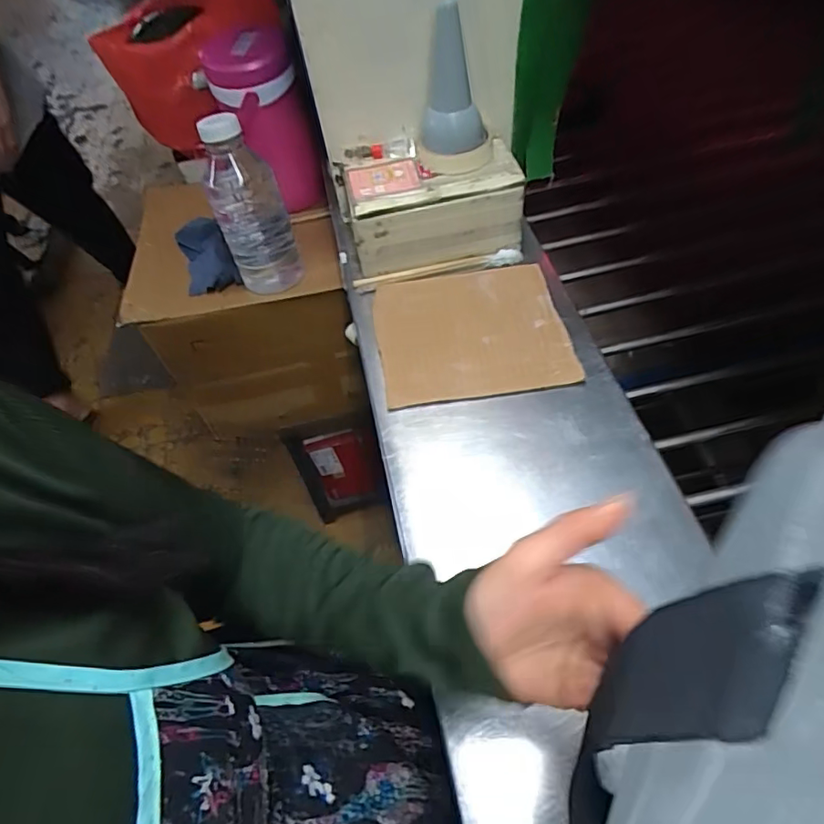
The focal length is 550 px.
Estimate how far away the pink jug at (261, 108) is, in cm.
79.3
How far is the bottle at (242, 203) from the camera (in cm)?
71.5
